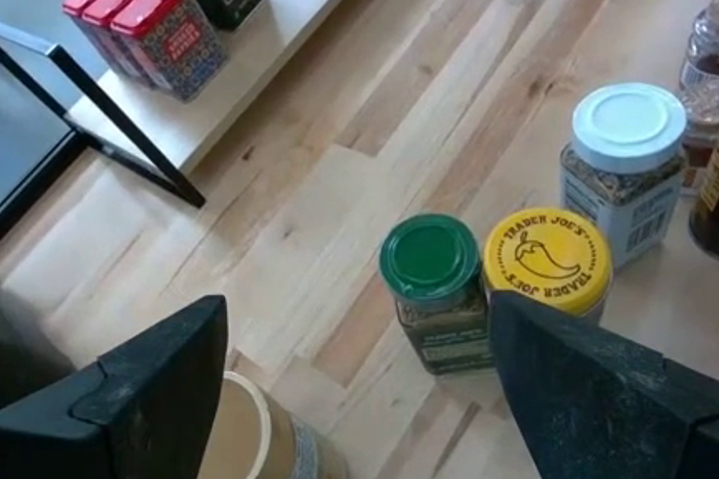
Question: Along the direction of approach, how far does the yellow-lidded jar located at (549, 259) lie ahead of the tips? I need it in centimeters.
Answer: 10.3cm

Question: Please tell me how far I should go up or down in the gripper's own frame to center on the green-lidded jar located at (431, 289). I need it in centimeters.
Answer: down 5.1cm

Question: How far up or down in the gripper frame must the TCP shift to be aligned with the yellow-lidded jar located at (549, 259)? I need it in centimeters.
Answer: down 3.3cm

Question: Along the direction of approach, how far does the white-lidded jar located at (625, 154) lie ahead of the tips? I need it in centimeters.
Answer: 13.3cm

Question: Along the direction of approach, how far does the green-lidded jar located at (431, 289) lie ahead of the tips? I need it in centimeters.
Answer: 11.2cm

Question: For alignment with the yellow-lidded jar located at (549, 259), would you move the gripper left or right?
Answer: right

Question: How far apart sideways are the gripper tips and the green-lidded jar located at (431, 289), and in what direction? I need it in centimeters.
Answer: right 4.6cm

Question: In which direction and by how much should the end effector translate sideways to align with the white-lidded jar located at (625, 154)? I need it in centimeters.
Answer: right 13.1cm

